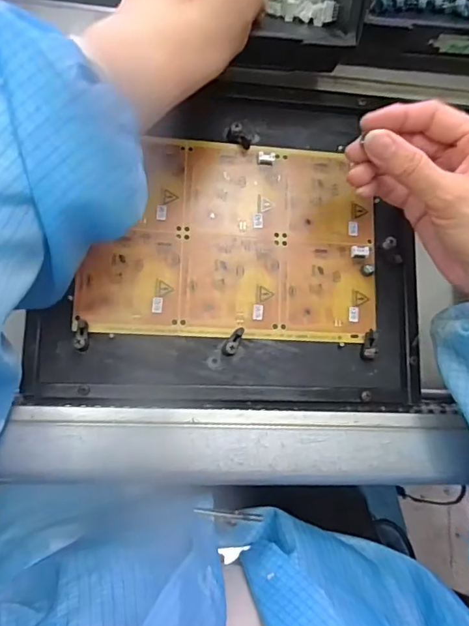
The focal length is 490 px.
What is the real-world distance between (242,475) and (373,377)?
0.116 m

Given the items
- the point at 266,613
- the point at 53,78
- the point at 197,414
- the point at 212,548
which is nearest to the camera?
the point at 53,78

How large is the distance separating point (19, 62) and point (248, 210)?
189 mm

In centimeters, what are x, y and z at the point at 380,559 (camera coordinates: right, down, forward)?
(10.4, 17.5, 35.6)

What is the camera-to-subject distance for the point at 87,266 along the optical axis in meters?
0.339

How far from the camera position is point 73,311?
0.332 meters

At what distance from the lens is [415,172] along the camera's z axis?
0.285 metres

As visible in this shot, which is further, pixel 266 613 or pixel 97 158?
pixel 266 613

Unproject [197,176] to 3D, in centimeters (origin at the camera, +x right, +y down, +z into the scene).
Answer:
(-2.7, -10.0, 35.8)

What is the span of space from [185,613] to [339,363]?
0.188 metres

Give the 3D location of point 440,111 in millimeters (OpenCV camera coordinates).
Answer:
(123, -121, 296)

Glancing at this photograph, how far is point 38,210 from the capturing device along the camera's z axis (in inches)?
8.95

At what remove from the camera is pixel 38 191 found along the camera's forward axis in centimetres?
22.0

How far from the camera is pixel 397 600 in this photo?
0.322 m

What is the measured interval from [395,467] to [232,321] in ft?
0.492

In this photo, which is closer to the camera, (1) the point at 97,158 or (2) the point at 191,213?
(1) the point at 97,158

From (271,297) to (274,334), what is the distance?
2.7cm

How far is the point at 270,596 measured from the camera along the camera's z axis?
276 mm

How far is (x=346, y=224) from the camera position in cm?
36.9

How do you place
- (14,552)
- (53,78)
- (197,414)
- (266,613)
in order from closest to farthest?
(53,78) < (266,613) < (197,414) < (14,552)

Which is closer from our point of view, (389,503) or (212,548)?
(212,548)

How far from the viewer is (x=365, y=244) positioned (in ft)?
1.210

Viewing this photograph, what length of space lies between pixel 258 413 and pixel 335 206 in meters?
0.163
